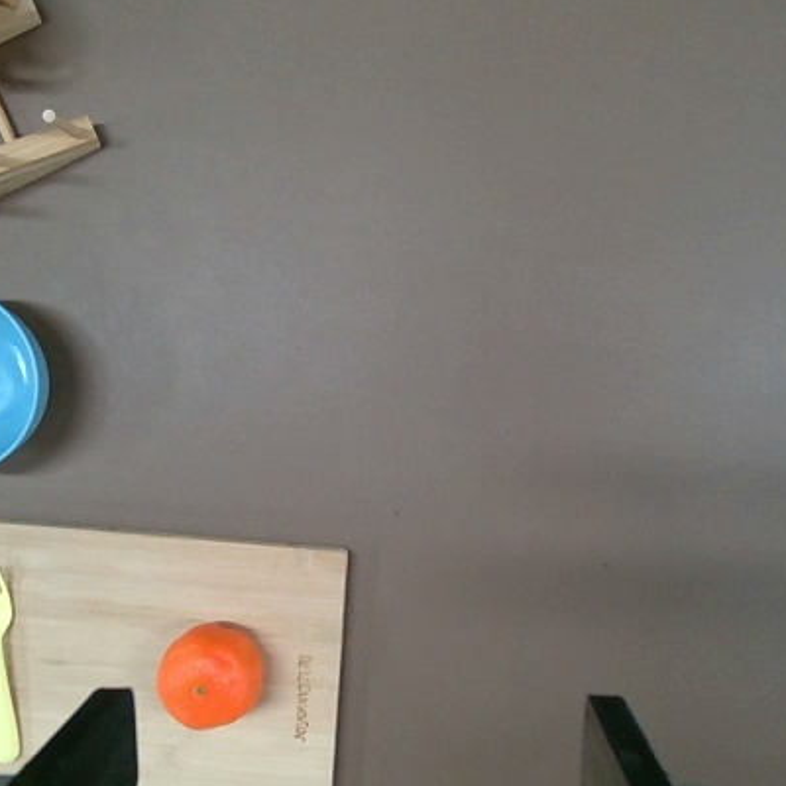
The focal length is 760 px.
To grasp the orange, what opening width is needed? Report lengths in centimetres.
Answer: ~7.7 cm.
